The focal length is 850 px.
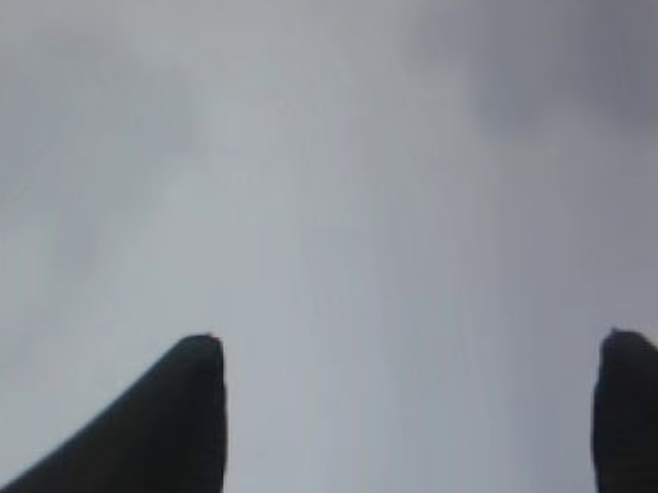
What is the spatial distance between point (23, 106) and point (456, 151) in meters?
0.145

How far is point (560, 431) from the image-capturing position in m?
0.290

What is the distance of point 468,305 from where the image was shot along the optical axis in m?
0.289

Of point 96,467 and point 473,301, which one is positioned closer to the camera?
point 96,467

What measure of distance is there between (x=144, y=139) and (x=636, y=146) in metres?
0.167

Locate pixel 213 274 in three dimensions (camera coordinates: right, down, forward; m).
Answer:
(-0.038, 0.009, 0.291)

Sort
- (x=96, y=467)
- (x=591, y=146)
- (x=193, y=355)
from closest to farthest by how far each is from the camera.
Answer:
(x=96, y=467), (x=193, y=355), (x=591, y=146)

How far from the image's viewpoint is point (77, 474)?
87 mm

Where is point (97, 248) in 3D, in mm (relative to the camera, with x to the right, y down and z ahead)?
(-76, 0, 292)

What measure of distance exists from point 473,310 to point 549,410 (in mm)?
42

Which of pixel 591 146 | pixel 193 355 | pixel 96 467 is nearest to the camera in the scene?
pixel 96 467

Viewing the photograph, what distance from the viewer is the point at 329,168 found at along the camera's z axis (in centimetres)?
28.8

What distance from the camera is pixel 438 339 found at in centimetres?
29.0

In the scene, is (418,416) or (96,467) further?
(418,416)

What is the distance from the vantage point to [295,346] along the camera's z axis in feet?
0.956

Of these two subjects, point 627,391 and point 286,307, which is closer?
point 627,391

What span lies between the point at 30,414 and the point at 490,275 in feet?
0.520

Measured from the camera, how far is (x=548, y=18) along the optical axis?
28.3 centimetres

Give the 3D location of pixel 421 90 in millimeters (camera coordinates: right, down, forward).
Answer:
(31, -53, 286)

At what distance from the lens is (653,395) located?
0.096 meters

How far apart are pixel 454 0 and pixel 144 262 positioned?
0.137 m

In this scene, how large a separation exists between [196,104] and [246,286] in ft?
0.208

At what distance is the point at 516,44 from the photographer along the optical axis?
0.284 m
